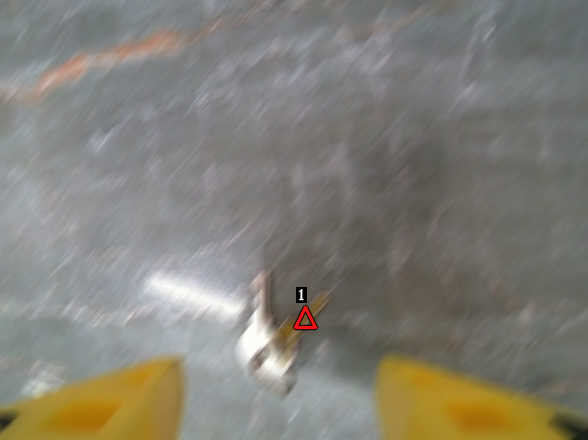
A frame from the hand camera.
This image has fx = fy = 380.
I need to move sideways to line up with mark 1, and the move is 0.8 centimeters to the right.
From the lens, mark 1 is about 11.5 centimeters away.
